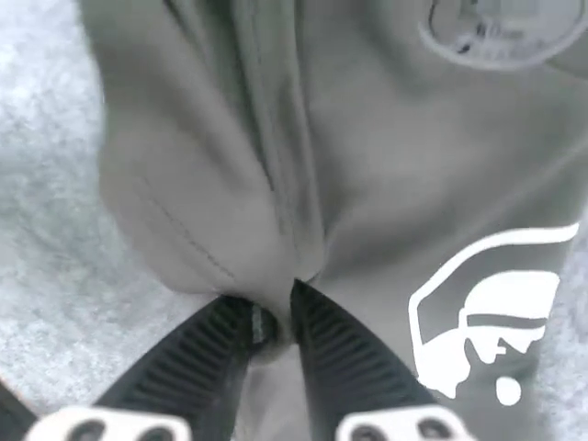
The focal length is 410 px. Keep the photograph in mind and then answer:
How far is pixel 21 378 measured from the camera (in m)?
0.208

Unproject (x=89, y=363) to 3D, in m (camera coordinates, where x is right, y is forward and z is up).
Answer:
(-0.103, 0.201, -0.069)

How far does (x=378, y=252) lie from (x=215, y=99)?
7.8cm

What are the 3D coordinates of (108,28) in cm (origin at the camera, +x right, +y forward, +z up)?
(-5.5, 11.8, 5.5)

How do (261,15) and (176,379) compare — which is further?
(261,15)

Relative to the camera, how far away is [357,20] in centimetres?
11.8

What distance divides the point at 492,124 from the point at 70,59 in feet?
0.445

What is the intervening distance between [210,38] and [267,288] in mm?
74

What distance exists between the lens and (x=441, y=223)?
14.7 centimetres

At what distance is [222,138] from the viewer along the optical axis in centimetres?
12.6

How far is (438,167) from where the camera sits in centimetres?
13.7

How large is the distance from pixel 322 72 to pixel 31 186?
0.379 ft

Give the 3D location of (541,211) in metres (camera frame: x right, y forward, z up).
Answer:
(0.082, 0.143, 0.003)

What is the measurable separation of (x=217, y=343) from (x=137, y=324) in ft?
0.338

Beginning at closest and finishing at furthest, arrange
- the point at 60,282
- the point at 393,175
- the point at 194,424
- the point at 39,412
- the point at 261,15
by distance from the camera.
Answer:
the point at 194,424, the point at 261,15, the point at 393,175, the point at 60,282, the point at 39,412

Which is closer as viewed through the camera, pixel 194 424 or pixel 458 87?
pixel 194 424

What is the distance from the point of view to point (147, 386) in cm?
8.4

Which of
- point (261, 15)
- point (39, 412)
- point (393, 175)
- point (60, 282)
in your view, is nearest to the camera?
point (261, 15)

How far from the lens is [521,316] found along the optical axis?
0.164 m

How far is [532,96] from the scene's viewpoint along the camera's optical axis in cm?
12.6

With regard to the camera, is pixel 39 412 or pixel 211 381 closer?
pixel 211 381

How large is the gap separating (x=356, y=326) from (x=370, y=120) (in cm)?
6.5

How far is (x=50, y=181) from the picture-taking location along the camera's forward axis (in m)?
0.154
